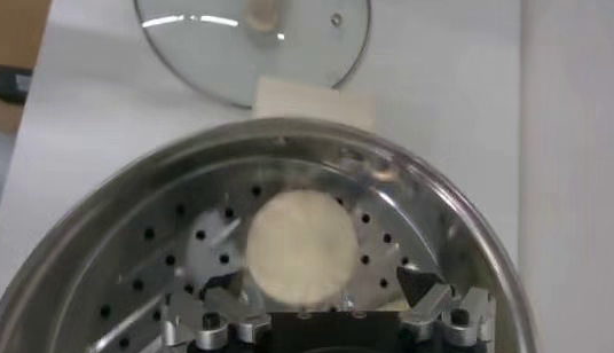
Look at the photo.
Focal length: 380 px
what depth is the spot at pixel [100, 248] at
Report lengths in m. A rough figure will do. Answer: roughly 0.24 meters
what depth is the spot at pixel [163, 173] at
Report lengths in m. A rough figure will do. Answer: roughly 0.24 meters
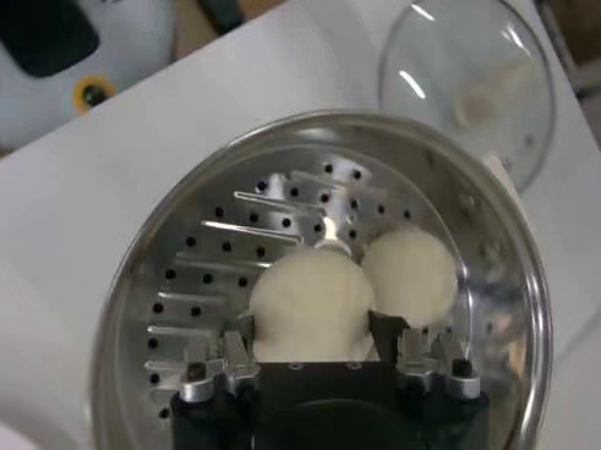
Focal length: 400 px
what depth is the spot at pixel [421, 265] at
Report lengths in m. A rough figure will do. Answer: roughly 0.29 meters
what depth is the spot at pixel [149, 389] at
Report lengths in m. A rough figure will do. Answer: roughly 0.26 meters
